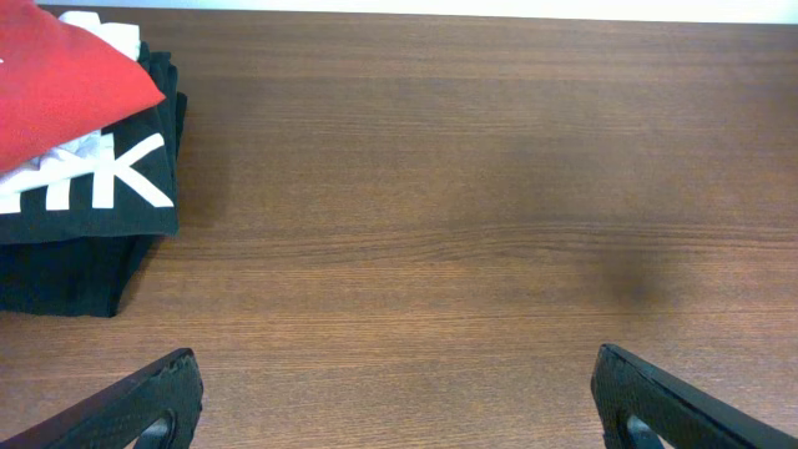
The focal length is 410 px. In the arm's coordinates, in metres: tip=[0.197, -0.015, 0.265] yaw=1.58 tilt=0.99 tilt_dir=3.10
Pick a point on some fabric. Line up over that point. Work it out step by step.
Fabric: at (112, 203)
Spot straight below the gripper: (375, 436)
Error right in the picture ≈ -0.230 m
Error up in the picture ≈ 0.168 m
Picture right, in the arm's axes = (cos(yaw), sin(yaw)) = (cos(1.58), sin(1.58)) = (-0.009, 1.000)
Picture up, in the arm's axes = (-sin(yaw), cos(yaw)) = (-1.000, -0.009)
Move = error right × picture right + error up × picture up = -0.230 × (-0.009, 1.000) + 0.168 × (-1.000, -0.009) = (-0.166, -0.232) m
Target = tip + move = (0.197, -0.015) + (-0.166, -0.232) = (0.031, -0.247) m
Length of the move = √((-0.166)² + (-0.232)²) = 0.285 m
Lined up to begin with (within 0.02 m)? 0.285 ≥ 0.02, so no
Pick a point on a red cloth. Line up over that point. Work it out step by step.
Red cloth: at (76, 86)
Spot straight below the gripper: (375, 436)
Error right in the picture ≈ -0.258 m
Error up in the picture ≈ 0.245 m
Picture right, in the arm's axes = (cos(yaw), sin(yaw)) = (cos(1.58), sin(1.58)) = (-0.009, 1.000)
Picture up, in the arm's axes = (-sin(yaw), cos(yaw)) = (-1.000, -0.009)
Move = error right × picture right + error up × picture up = -0.258 × (-0.009, 1.000) + 0.245 × (-1.000, -0.009) = (-0.243, -0.260) m
Target = tip + move = (0.197, -0.015) + (-0.243, -0.260) = (-0.046, -0.275) m
Length of the move = √((-0.243)² + (-0.260)²) = 0.356 m
Lined up to begin with (within 0.02 m)? 0.356 ≥ 0.02, so no
